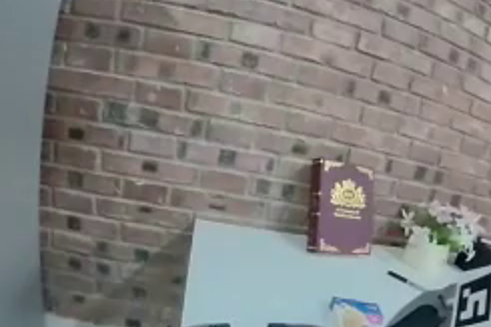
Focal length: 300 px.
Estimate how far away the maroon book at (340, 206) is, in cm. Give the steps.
Physical size: about 21.3 cm
Opposite edges: (339, 253), (342, 163)
Apparent size = sqrt((342 - 339)^2 + (253 - 163)^2) = 90 px
Depth = focal length * physical size / apparent size = 300 * 21.3 / 90 = 71.0 cm
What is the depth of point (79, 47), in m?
0.614
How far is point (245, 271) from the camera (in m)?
0.553
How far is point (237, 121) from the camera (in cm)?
69.9
